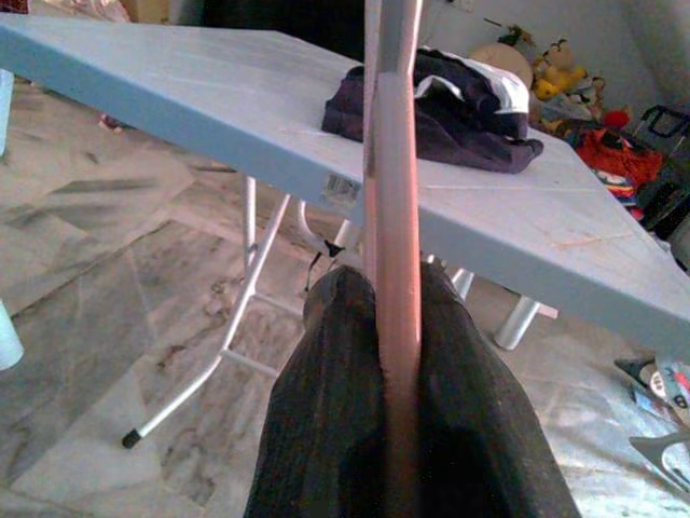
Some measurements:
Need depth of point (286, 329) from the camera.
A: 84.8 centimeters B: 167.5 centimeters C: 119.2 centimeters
C
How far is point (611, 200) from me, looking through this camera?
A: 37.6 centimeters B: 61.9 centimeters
B
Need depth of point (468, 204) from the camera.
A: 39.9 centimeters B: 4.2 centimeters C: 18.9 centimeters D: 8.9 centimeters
A
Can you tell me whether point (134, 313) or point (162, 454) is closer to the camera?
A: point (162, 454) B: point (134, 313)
A
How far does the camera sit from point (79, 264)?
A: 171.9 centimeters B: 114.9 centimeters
B
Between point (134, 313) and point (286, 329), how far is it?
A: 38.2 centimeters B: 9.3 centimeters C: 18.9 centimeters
A
